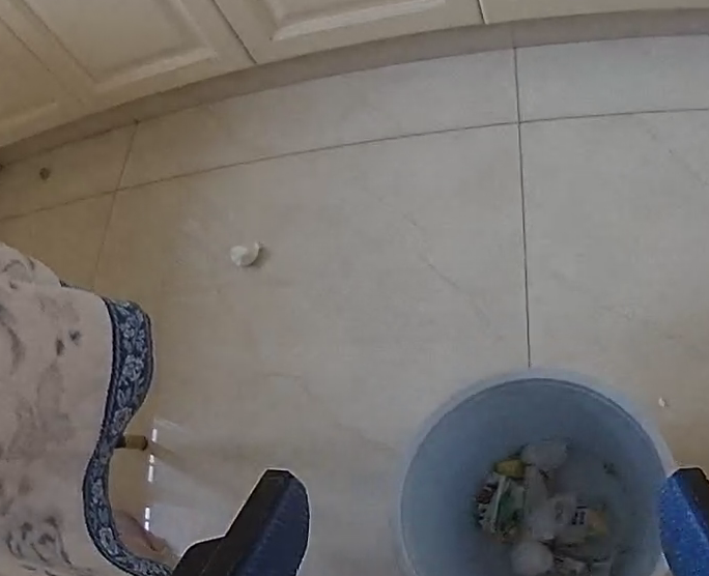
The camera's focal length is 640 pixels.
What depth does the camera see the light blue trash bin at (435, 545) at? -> 21.5 inches
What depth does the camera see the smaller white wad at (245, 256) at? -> 37.8 inches
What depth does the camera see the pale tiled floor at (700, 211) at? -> 29.4 inches
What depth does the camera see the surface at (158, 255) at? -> 40.8 inches
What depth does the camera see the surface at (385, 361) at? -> 32.3 inches
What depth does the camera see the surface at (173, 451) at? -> 34.8 inches
